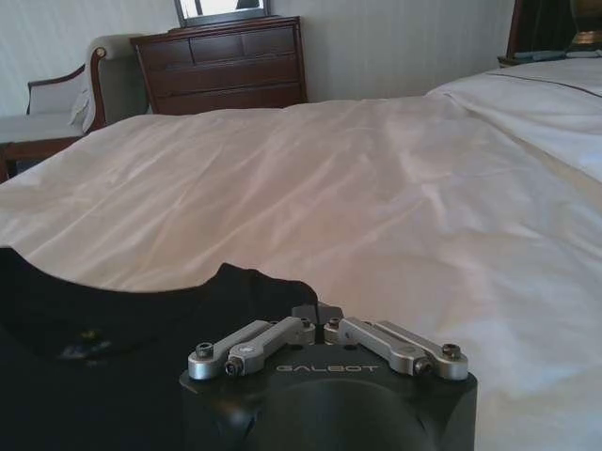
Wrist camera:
At what distance from the camera does the point at x=150, y=69 appear? In meters, please. Answer: 2.52m.
How far back from the lens is the point at x=419, y=310? In meters, please. Answer: 0.34m.
need distance the point at x=456, y=220 to the point at x=344, y=42
In meters, please. Answer: 2.72m.
